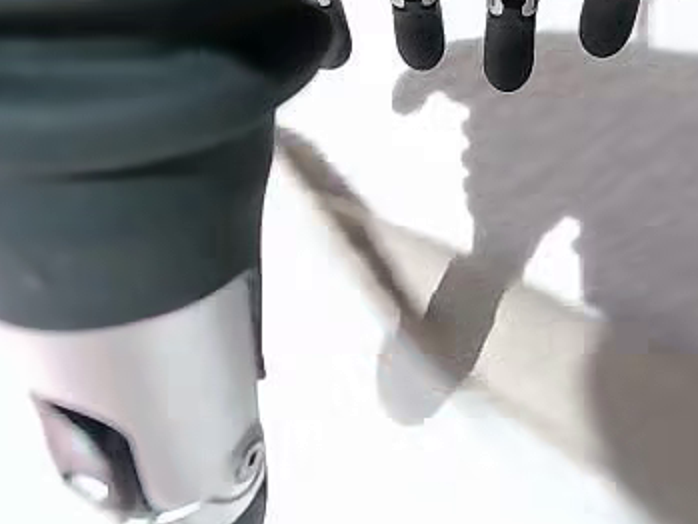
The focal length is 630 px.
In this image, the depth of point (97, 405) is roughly 7.2 cm.
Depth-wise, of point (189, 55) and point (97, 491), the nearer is point (189, 55).
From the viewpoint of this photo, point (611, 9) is 14.3 cm away.
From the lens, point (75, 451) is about 7.5 cm away.
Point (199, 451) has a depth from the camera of 8.0 cm.
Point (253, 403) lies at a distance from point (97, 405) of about 1.9 cm.
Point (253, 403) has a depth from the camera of 8.4 cm.
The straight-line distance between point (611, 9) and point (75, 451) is 14.1 cm.
